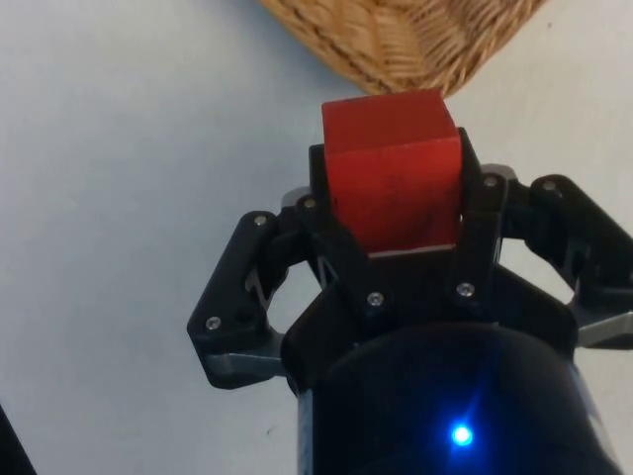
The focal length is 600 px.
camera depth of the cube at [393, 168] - 7.2 inches
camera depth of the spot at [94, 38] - 14.4 inches
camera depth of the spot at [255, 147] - 16.0 inches
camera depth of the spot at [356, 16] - 13.1 inches
